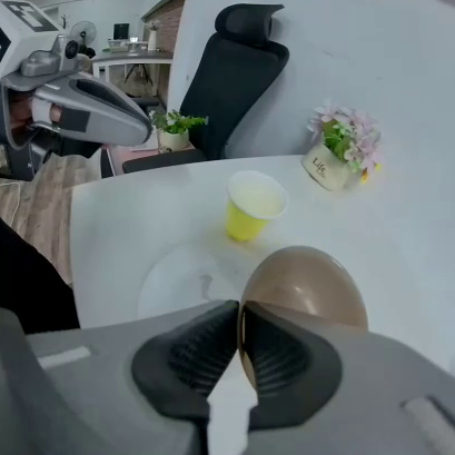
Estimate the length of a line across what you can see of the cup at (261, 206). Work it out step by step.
True size ≈ 6.8 cm
Edge pixels: (227, 205), (286, 207)
Size in pixels = sqrt((286 - 227)^2 + (207 - 205)^2) = 59 px
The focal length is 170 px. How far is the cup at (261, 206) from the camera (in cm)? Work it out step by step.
Distance = focal length * true size / size in pixels = 170 * 6.8 / 59 = 19.6 cm
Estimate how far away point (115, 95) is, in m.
0.113
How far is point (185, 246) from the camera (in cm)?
19.5
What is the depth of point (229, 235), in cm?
22.9
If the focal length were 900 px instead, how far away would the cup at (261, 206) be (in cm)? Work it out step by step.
Distance = focal length * true size / size in pixels = 900 * 6.8 / 59 = 103.7 cm
